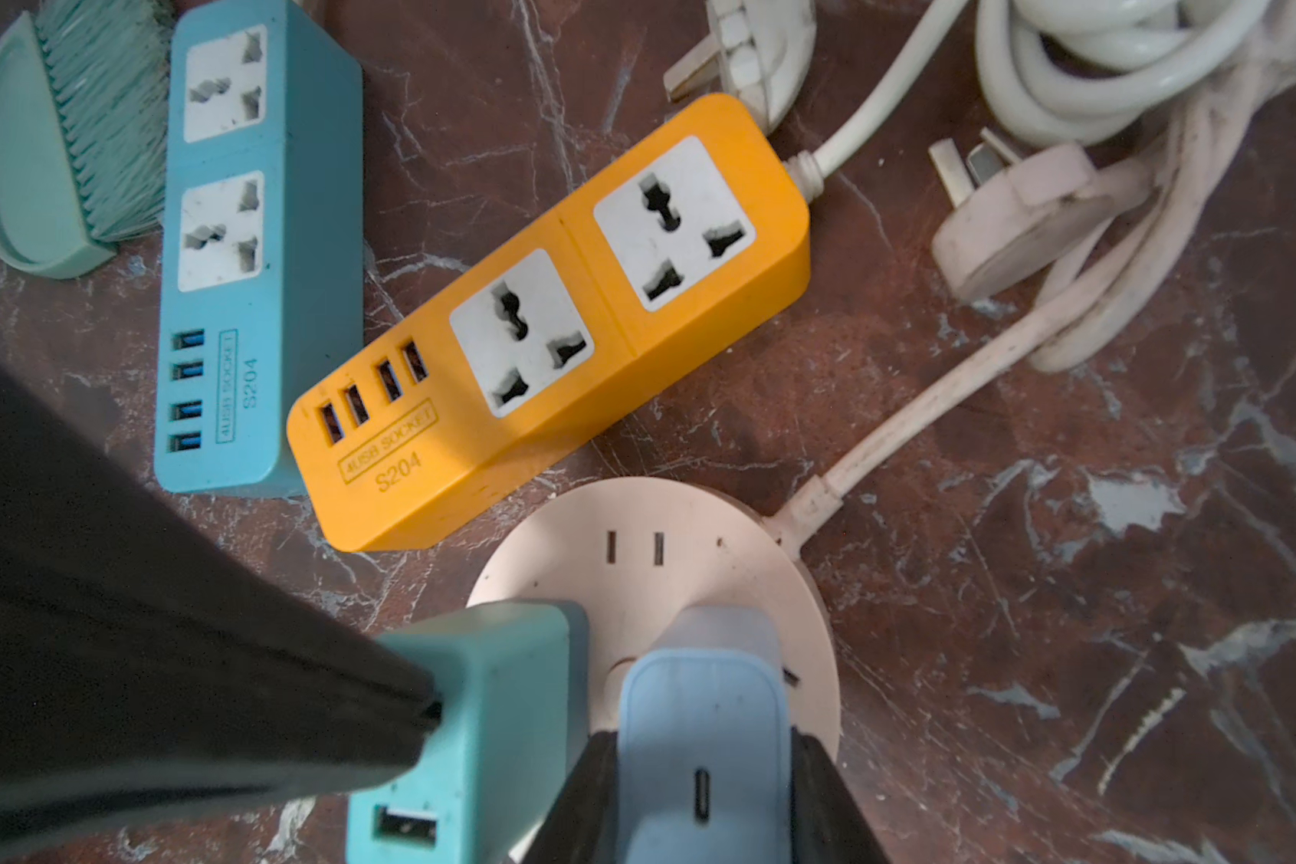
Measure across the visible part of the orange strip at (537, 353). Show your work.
Actual size ~ 15.7 cm
Edge pixels: (318, 516), (785, 171)
Size in the image = sqrt((785 - 318)**2 + (516 - 171)**2) = 581 px
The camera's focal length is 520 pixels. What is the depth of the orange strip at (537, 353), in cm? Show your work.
Depth = focal length * actual size / size in the image = 520 * 15.7 / 581 = 14.1 cm
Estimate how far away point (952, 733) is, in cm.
13.9
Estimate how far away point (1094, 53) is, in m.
0.117
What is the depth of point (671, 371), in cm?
15.4
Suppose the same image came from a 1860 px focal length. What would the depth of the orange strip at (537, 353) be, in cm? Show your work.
Depth = focal length * actual size / size in the image = 1860 * 15.7 / 581 = 50.3 cm
